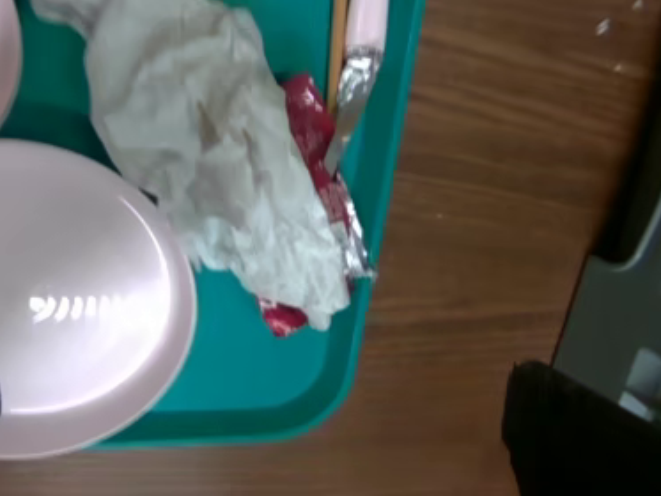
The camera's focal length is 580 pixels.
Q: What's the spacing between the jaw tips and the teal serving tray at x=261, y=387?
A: 28.5cm.
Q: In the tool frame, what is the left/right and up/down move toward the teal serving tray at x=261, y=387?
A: Right 0.5cm and down 20.5cm.
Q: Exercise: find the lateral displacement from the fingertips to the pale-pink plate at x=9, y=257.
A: Left 12.8cm.
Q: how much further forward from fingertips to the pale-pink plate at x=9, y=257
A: 18.2cm.
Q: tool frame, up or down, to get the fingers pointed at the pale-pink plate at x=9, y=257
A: Down.
